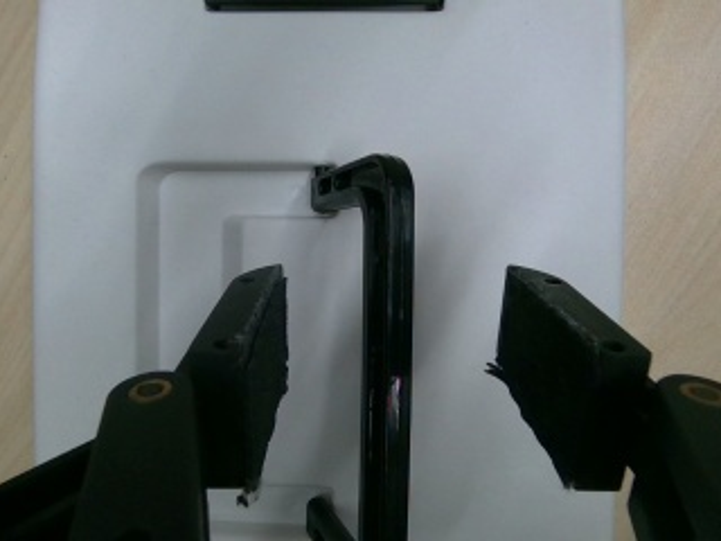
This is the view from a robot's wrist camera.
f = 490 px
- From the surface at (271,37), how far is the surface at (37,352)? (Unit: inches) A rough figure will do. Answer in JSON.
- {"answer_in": 5}
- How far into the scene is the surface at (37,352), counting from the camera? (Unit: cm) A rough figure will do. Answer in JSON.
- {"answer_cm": 15}
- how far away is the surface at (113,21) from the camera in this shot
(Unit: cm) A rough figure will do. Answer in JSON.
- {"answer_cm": 14}
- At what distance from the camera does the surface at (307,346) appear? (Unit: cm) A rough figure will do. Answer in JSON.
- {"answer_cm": 15}
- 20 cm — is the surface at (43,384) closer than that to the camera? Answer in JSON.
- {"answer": true}
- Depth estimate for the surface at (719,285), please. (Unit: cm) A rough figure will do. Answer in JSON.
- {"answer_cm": 17}
